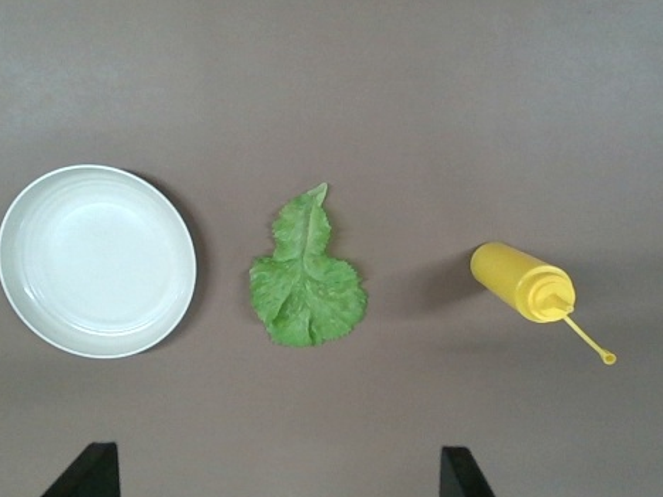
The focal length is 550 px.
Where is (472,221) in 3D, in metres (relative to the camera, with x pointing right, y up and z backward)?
(0.145, 0.028, -0.569)

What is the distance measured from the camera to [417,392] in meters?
0.601

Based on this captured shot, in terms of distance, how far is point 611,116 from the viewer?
0.553 m

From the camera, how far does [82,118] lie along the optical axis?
1.769 feet

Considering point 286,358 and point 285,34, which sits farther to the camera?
point 286,358

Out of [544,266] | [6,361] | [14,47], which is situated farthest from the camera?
[6,361]

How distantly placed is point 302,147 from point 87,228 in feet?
0.769

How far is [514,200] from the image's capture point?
22.27 inches

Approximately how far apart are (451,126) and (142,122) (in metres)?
0.307

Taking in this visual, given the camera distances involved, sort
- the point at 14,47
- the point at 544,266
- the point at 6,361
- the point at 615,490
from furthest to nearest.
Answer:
the point at 615,490 > the point at 6,361 > the point at 14,47 > the point at 544,266

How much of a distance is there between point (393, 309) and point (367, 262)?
0.190ft

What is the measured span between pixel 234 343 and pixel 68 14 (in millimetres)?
364

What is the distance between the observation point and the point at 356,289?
1.845 feet

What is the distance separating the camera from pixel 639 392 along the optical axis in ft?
1.997

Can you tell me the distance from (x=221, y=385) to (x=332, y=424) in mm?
129

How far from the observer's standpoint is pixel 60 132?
1.775 feet

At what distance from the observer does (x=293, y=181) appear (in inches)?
21.90

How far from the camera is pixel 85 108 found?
53.8 centimetres

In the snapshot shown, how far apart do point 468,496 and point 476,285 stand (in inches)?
18.80

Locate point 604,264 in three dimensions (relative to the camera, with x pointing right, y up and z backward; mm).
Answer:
(287, -17, -581)

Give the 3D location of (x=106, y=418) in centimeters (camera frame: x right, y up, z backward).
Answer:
(-24.9, -18.9, -59.7)

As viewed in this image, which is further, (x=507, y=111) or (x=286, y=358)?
(x=286, y=358)

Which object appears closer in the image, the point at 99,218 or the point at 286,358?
the point at 99,218
